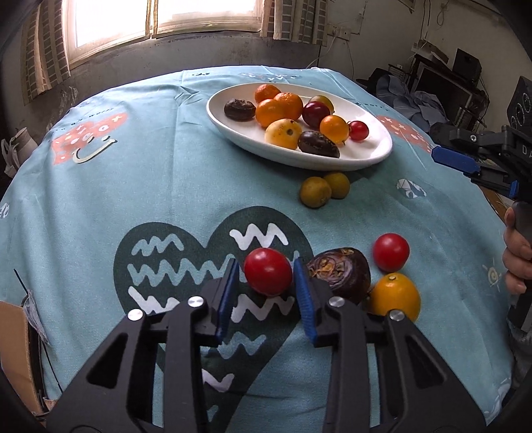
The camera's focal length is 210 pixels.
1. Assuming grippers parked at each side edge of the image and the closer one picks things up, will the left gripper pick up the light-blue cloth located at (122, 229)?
Yes.
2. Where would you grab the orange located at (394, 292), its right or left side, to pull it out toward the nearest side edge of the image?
Right.
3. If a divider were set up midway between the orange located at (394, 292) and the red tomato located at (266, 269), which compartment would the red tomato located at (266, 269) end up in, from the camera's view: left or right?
Left.
